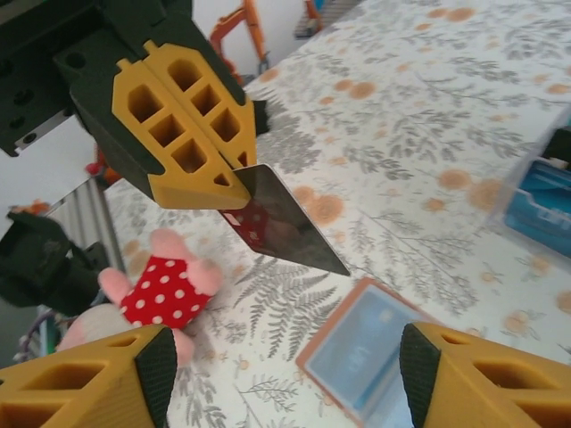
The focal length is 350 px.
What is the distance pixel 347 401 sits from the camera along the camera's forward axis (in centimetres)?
27.6

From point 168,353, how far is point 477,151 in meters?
0.39

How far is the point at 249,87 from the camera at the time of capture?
0.67m

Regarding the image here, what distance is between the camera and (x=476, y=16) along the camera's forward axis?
52.3 cm

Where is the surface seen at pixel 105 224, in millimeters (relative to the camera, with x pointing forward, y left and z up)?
(577, 298, -18)

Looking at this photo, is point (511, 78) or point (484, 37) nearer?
point (511, 78)

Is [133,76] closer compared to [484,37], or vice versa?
[133,76]

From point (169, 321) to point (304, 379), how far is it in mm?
143

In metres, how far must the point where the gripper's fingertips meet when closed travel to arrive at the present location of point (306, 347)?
0.24

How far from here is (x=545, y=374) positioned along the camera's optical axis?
0.07 metres

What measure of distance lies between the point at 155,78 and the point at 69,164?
65.5cm

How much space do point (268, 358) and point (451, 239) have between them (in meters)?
0.21

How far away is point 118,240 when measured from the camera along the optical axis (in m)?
0.54

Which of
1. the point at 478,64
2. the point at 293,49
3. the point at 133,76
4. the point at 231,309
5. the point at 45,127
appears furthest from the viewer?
the point at 293,49

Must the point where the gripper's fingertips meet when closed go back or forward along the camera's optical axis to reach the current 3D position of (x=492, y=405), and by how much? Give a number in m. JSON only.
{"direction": "back", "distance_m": 0.038}

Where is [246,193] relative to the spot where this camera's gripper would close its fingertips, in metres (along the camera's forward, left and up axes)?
(0.047, 0.016, 0.042)

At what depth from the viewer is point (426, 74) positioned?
0.49 metres

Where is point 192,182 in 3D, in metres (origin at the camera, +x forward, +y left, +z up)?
(0.128, 0.034, 0.011)

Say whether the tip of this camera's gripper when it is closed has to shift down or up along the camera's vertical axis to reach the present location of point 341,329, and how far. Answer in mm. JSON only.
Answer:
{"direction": "down", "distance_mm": 69}

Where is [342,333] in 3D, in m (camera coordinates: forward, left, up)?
(0.309, -0.049, -0.106)

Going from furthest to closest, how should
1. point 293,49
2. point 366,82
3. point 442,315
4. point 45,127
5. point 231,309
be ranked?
point 293,49
point 366,82
point 231,309
point 442,315
point 45,127

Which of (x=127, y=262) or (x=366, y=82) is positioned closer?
(x=127, y=262)

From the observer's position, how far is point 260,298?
1.228 ft

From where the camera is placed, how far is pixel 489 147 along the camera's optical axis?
376mm

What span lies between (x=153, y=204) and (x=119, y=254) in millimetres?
93

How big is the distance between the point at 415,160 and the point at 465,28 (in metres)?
0.27

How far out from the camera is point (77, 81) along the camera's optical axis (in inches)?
4.30
